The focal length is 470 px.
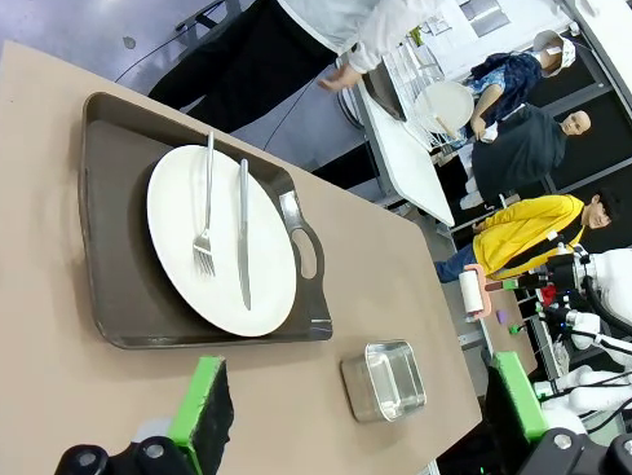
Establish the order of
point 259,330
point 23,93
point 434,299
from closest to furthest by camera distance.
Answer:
point 23,93, point 259,330, point 434,299

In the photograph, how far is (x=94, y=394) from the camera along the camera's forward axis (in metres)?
0.368

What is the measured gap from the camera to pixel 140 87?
182.4 cm

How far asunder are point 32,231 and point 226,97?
3.067 feet

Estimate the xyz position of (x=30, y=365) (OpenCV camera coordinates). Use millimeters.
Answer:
(-237, 104, 328)

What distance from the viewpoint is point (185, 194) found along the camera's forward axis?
0.549 metres

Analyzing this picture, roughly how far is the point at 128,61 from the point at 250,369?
5.602 ft

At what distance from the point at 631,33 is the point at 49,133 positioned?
172.72 inches

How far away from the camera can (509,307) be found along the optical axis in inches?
97.72

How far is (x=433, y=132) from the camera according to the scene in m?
2.066

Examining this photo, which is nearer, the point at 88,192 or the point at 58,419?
the point at 58,419

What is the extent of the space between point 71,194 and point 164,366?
0.644ft

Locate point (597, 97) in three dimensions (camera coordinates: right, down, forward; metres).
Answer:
(2.402, -1.212, 3.404)

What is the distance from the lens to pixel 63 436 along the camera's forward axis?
1.068 feet

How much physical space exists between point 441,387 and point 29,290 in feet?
2.909

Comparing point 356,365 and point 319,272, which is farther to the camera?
point 319,272

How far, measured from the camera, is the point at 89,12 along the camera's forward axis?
66.18 inches

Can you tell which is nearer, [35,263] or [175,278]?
[35,263]

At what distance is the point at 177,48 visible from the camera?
2128mm

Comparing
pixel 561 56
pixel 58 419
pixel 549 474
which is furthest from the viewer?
pixel 561 56

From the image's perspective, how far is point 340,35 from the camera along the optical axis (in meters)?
1.112

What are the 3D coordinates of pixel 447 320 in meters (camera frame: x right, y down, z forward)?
(0.353, 0.224, 1.216)

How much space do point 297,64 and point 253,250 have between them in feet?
2.342
